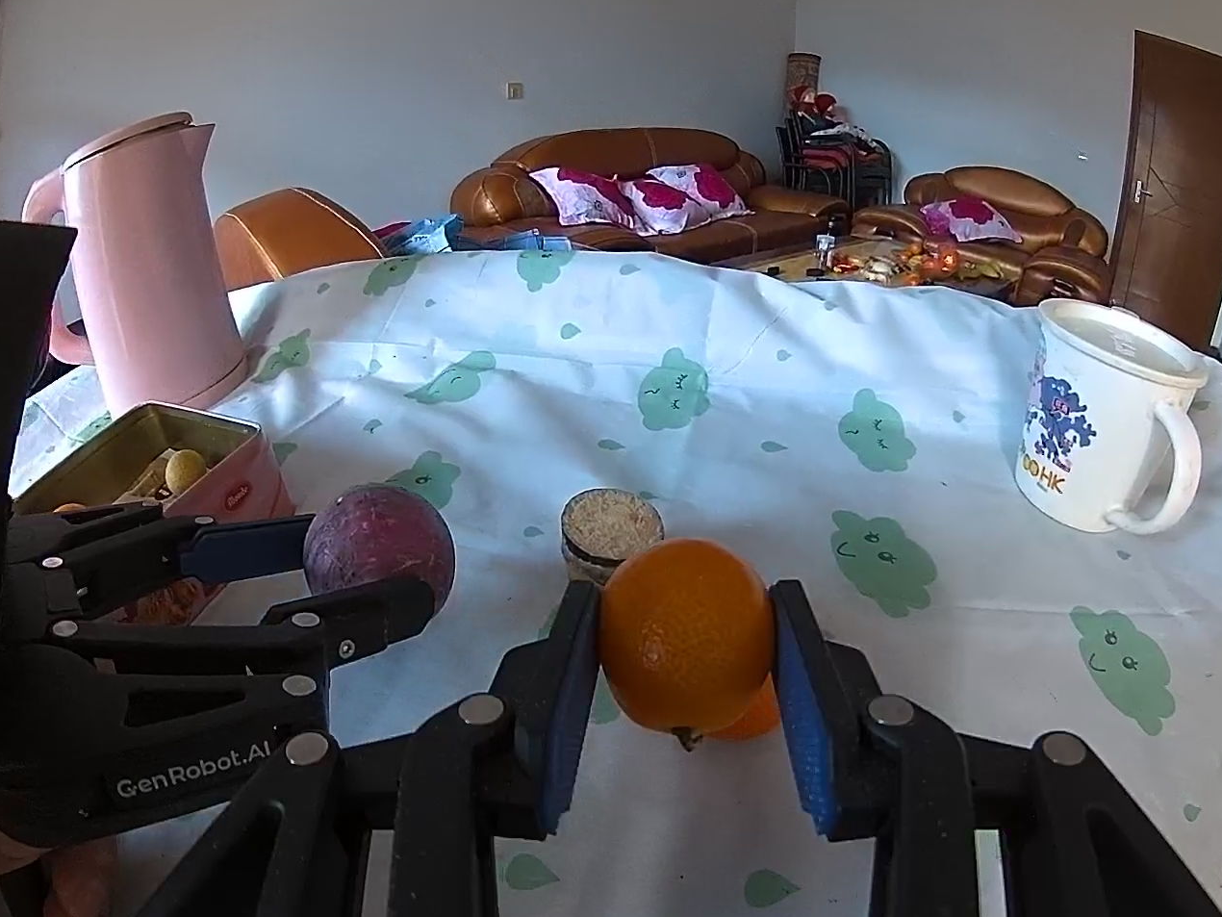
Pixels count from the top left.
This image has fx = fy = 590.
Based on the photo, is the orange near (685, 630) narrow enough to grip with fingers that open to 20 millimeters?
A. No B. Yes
A
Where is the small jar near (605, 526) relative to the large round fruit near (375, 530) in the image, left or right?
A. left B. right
B
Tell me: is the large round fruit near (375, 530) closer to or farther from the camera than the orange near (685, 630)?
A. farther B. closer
A
